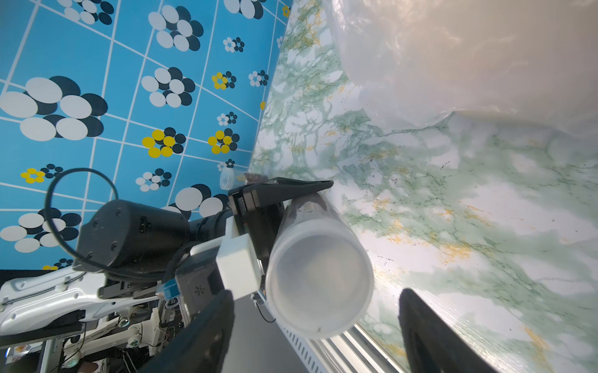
Out of pixel (293,319) and pixel (262,17), the one further from the camera is pixel (262,17).
Out of pixel (293,85) and pixel (315,163), the one further from the camera is pixel (293,85).
Out of pixel (376,152) and pixel (121,90), the one further from the camera is pixel (121,90).
The camera sees pixel (331,22) at a depth of 14 cm.
The vector from pixel (293,319) to pixel (262,17) has a length of 79 cm.
As the crow flies, pixel (121,90) to pixel (331,22) is 61 cm.
Taking depth into account, pixel (376,152) and pixel (293,85) are 32 cm apart.
